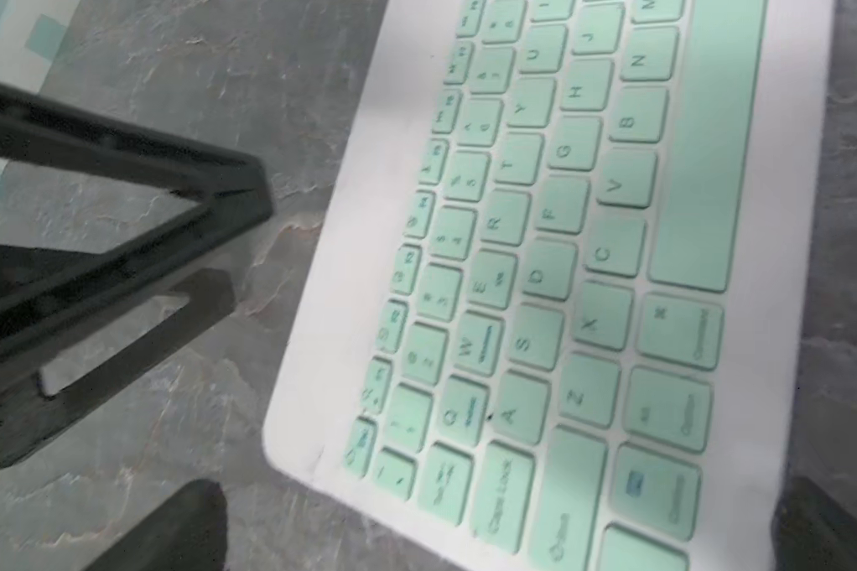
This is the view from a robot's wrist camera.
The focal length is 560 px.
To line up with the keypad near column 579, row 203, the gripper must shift right.
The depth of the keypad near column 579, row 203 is 15.8 cm.
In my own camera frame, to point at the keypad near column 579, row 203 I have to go up.
